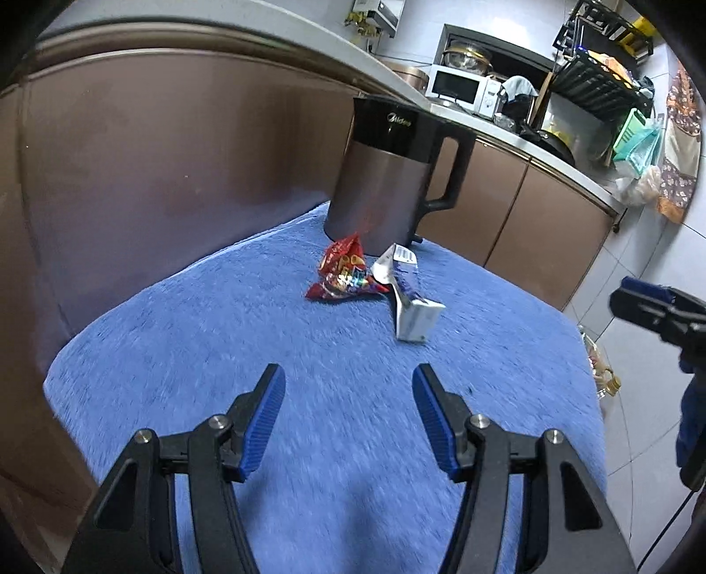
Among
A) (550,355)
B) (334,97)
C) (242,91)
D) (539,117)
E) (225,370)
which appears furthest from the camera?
(539,117)

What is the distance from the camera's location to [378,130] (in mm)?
320

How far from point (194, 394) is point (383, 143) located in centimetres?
36.5

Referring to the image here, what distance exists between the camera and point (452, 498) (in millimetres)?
155

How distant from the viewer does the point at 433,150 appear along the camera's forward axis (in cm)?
35.3

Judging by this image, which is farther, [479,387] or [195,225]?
[195,225]

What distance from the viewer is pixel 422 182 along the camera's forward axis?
0.377 metres

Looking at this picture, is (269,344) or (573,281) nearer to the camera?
(269,344)

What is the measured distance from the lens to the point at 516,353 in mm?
308

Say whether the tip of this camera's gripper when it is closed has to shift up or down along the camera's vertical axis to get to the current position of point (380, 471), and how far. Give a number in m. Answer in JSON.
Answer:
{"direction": "down", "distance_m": 0.095}

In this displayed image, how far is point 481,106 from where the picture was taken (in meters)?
1.084

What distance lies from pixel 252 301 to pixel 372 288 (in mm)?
139

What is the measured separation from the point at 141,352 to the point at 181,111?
23.9cm

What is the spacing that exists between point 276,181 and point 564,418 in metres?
0.523

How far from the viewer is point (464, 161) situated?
1.211 ft

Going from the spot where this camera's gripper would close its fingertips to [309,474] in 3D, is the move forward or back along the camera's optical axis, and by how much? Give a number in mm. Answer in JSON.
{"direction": "forward", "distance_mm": 28}

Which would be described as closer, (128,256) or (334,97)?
(128,256)

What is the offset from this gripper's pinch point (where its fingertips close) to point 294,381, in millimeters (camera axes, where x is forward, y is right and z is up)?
(88, -45, -37)

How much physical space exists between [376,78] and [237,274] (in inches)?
20.08

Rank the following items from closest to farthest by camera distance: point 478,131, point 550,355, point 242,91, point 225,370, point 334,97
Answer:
point 225,370, point 242,91, point 550,355, point 334,97, point 478,131

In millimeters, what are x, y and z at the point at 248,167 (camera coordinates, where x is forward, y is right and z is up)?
(317, -135, 174)

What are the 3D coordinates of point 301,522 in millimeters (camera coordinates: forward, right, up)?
(129, -31, -146)

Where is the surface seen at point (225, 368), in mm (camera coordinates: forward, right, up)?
(210, -106, -61)

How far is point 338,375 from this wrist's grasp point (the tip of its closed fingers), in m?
0.111

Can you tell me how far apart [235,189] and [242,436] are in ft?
1.098

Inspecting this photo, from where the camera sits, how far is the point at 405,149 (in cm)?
33.0

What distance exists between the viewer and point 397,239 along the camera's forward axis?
0.420 metres
